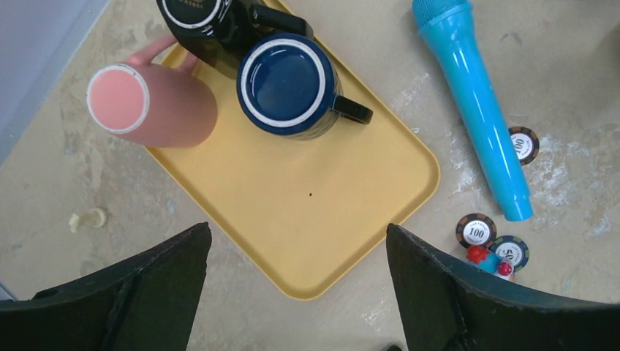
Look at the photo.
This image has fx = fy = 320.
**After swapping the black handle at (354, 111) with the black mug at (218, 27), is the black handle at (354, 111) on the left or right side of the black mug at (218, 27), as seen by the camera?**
left

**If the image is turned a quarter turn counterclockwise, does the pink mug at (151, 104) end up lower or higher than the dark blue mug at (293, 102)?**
lower

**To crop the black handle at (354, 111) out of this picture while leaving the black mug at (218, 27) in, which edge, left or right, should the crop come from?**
right

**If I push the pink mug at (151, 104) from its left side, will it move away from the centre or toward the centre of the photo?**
toward the centre

